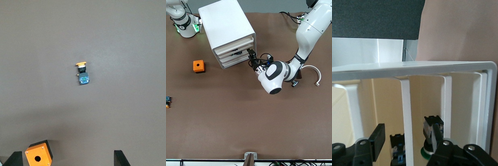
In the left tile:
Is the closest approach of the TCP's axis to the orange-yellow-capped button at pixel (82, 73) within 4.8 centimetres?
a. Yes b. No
b. No
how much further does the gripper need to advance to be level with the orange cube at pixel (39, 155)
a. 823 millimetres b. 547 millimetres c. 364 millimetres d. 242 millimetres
c. 364 millimetres
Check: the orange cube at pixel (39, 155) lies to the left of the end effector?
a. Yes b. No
a. Yes
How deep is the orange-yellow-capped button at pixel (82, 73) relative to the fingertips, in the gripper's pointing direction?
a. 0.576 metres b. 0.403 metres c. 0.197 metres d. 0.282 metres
b. 0.403 metres
